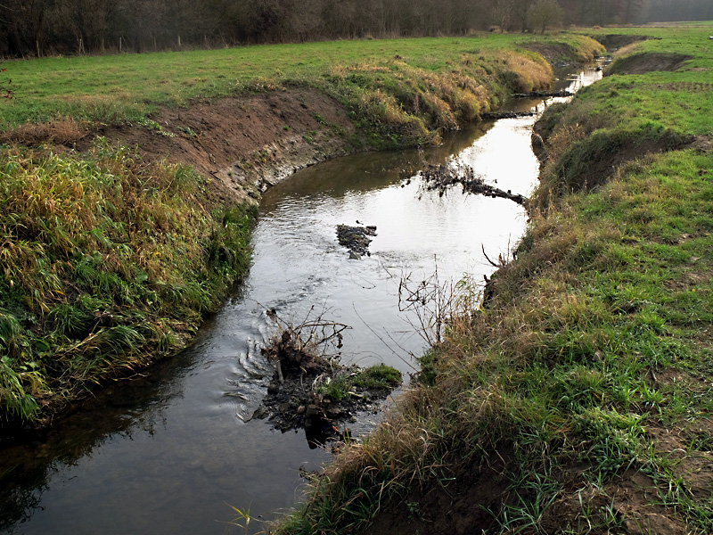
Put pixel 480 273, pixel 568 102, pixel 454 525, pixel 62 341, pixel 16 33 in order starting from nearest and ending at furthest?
1. pixel 454 525
2. pixel 62 341
3. pixel 480 273
4. pixel 568 102
5. pixel 16 33

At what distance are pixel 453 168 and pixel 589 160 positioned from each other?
5.40 meters

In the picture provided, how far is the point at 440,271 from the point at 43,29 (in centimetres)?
3224

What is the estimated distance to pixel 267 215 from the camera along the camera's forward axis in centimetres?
1438

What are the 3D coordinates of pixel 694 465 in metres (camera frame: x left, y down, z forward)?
(-2.40, 1.40, 3.84)

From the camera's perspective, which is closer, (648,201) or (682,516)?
(682,516)

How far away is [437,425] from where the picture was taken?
497 centimetres

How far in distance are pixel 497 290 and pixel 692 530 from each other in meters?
5.12

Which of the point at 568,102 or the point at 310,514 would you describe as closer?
the point at 310,514

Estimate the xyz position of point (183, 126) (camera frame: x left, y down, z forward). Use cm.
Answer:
(490, -399, 1528)

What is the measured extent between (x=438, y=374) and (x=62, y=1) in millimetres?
36460

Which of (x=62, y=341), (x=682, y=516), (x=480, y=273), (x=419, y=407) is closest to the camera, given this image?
(x=682, y=516)

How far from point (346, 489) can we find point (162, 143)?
11.1 m

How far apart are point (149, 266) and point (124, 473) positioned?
3.87 meters

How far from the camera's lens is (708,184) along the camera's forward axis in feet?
31.4

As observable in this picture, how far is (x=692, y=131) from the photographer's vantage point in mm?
12562

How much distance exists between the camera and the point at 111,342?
7746 mm

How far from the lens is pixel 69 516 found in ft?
17.6

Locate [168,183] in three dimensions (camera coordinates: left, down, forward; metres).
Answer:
(3.90, -1.74, 11.17)

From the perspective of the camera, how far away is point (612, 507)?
3615 mm

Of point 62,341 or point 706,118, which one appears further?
point 706,118

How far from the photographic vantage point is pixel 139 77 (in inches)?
878

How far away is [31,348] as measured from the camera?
7.08m
